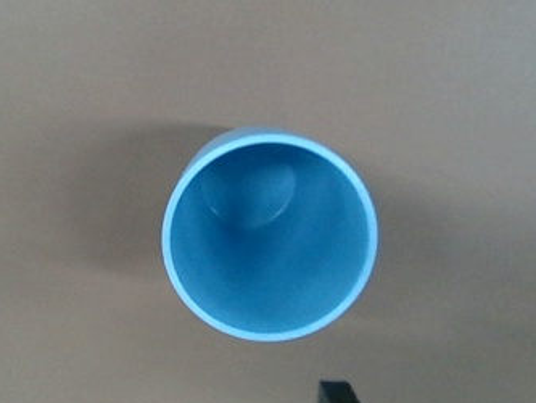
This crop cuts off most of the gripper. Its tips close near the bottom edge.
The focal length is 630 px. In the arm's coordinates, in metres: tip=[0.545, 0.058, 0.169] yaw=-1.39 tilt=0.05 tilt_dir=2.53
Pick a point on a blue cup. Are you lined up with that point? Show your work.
Blue cup: at (271, 218)
Going straight down, the gripper lands at: (170, 229)
Error right in the picture ≈ 0.054 m
Error up in the picture ≈ 0.006 m
Picture right, in the arm's axes = (cos(yaw), sin(yaw)) = (cos(-1.39), sin(-1.39)) = (0.180, -0.984)
Picture up, in the arm's axes = (-sin(yaw), cos(yaw)) = (0.984, 0.180)
Move = error right × picture right + error up × picture up = 0.054 × (0.180, -0.984) + 0.006 × (0.984, 0.180) = (0.016, -0.052) m
New position = tip + move = (0.545, 0.058) + (0.016, -0.052) = (0.561, 0.006) m
Distance to move = √(0.016² + (-0.052)²) = 0.054 m
Lined up (within 0.02 m)? 0.054 ≥ 0.02, so no
